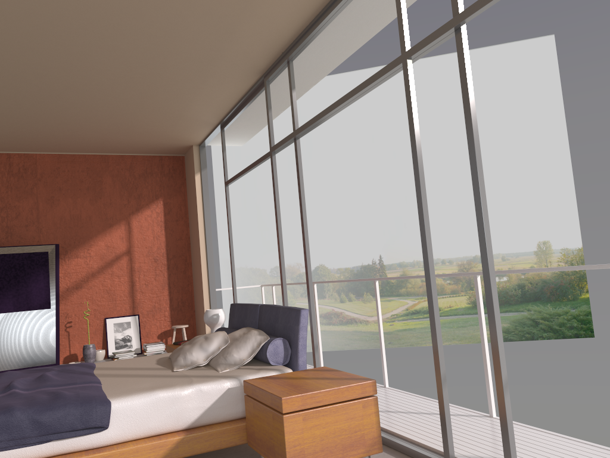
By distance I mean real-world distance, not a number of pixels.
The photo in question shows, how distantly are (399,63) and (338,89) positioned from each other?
22165 millimetres

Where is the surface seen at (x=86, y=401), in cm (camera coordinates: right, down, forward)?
(-122, 96, 296)

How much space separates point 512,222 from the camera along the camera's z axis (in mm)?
22329

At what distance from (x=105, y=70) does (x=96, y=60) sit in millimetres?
214

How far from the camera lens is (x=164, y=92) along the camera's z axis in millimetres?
5424

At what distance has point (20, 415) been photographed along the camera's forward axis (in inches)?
109

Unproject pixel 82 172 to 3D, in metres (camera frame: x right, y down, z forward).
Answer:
(-3.14, -0.80, 7.46)

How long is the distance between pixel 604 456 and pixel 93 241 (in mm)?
6561

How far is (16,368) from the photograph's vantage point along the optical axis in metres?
6.43

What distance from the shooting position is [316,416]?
273 centimetres

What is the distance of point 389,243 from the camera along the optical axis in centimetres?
2358

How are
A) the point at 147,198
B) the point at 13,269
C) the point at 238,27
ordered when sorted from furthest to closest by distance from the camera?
the point at 147,198 → the point at 13,269 → the point at 238,27

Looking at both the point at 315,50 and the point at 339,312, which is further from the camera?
the point at 339,312

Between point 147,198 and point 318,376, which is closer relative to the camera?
point 318,376

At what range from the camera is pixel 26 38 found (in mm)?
4059

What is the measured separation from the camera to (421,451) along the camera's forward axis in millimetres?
3166

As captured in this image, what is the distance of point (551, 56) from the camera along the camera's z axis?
879 inches

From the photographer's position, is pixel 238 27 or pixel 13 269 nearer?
pixel 238 27

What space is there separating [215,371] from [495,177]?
21.2 metres

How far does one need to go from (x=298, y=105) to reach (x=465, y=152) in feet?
26.3

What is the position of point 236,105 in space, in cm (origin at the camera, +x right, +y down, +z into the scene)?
(-78, -140, 599)

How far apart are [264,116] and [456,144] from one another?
715 inches

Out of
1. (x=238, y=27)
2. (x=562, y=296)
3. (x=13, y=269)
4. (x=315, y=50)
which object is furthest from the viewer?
(x=562, y=296)
